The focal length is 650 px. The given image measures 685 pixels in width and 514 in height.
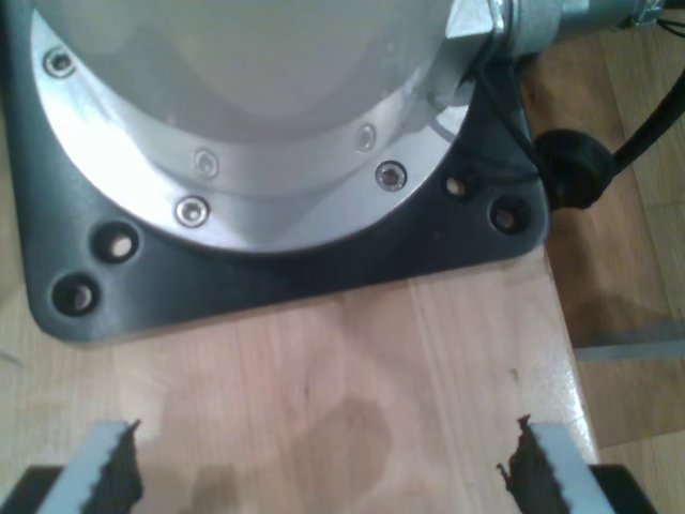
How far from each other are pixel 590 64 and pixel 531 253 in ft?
2.993

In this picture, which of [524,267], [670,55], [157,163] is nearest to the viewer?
[157,163]

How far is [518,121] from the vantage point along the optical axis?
0.188 meters

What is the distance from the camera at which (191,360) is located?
7.06 inches

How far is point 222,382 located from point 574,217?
0.858 meters

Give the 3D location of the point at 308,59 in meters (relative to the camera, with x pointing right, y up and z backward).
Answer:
(-0.006, 0.034, -0.109)

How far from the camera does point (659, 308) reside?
938 mm

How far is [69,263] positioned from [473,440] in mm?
120

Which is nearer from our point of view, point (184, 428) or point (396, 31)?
point (396, 31)

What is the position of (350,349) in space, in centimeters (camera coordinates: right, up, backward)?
(0.2, -2.5, -18.3)

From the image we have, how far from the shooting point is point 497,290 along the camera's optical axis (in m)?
0.189

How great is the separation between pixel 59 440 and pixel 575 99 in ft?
3.148

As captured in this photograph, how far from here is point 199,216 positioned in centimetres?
17.1

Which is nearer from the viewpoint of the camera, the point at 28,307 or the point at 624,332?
the point at 28,307

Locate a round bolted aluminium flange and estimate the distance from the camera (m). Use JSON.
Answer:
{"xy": [269, 182], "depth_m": 0.164}

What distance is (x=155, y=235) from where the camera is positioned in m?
0.178

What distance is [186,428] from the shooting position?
17.6cm

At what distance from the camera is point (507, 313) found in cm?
18.8
